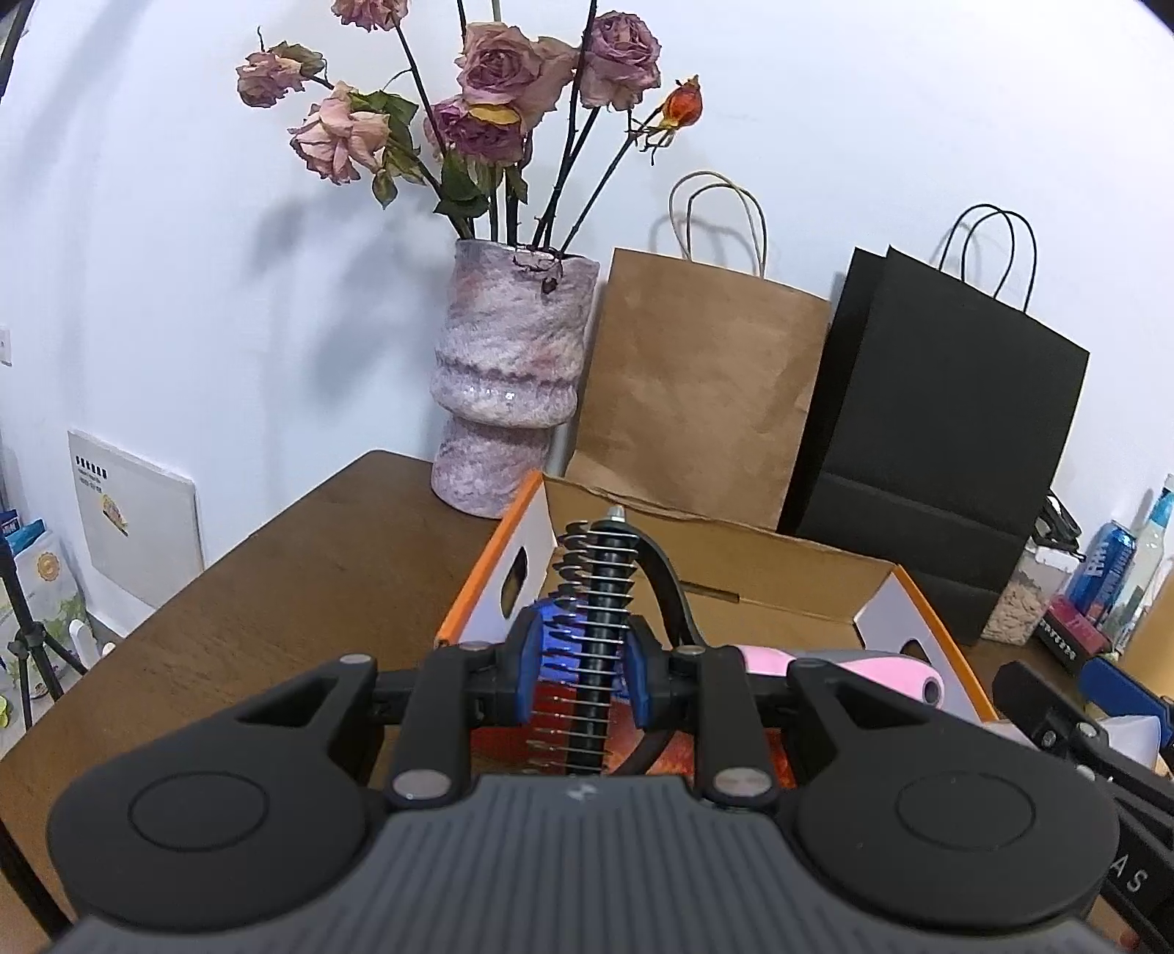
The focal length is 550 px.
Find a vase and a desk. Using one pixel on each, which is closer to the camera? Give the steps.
Vase: at (507, 382), depth ≈ 43.1 cm
Desk: at (294, 573), depth ≈ 35.3 cm
Depths: 35.3 < 43.1
Closer: desk
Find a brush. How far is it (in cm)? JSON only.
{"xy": [599, 646], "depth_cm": 14.0}
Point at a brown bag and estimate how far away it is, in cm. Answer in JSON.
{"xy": [698, 390], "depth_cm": 46.7}
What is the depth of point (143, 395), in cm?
65.1
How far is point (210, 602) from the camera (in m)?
0.30
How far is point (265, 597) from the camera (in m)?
0.32
